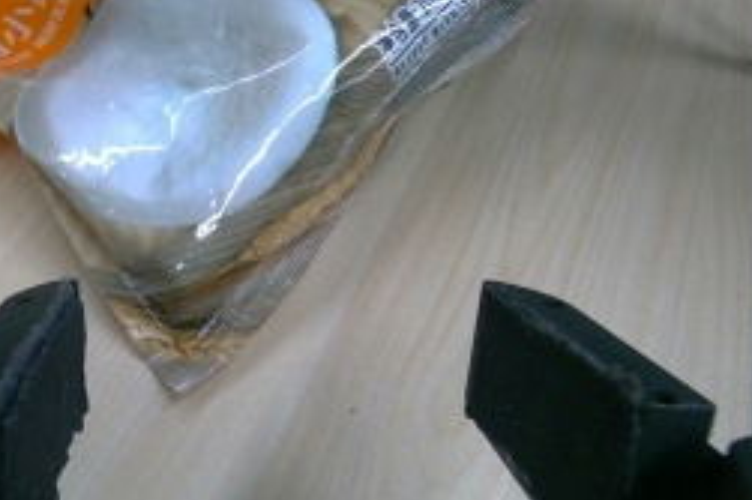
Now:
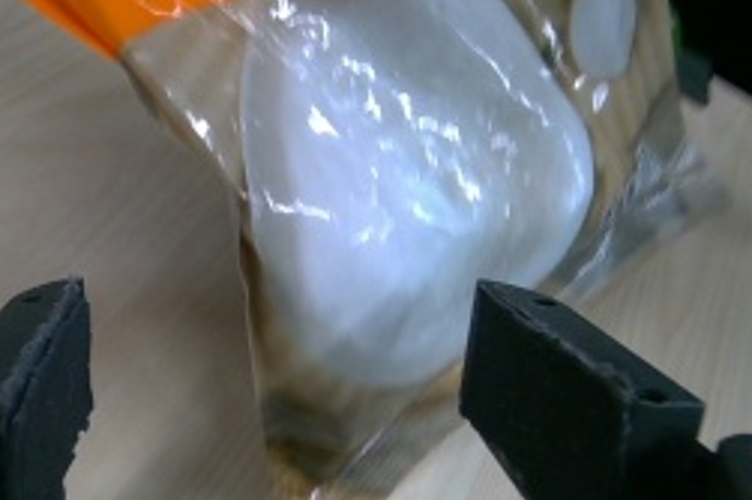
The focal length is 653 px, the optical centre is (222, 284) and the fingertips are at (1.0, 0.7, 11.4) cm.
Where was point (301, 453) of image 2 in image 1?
[157, 306]
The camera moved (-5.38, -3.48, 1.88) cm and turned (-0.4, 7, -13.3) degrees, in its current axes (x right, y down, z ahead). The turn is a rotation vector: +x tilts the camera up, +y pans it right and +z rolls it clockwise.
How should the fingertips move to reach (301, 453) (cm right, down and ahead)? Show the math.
Same point in image 1: (157, 306)
Lens distortion: small
With the camera's turn undone = (157, 306) rotated by (0.4, -7, 13.3) degrees = (73, 277)
Parallax in x = 73 - 301 = -228 px
Pixels from centre = 73 - 222 = -149 px
Depth = (focal length * move right - pixels from centre * move ahead) / parallax = (653 * (-5.38) - (-149) * 1.88) / (-228) = (-3513.14 - (-280.12)) / (-228) = -3233.02 / (-228) = 14.2 cm
Right of the camera = (x - centre x) * depth / focal length = (301 - 222) * 14.2 / 653 = 1.7 cm
Down from the camera = (y - centre y) * depth / focal length = (453 - 284) * 14.2 / 653 = 3.7 cm
From the fingertips = (right, down, depth) - fingertips = (1.7, 3.7, 14.2) - (1.0, 0.7, 11.4) = (0.7, 3.0, 2.8) cm
Would the fingertips close on that exact spot? no
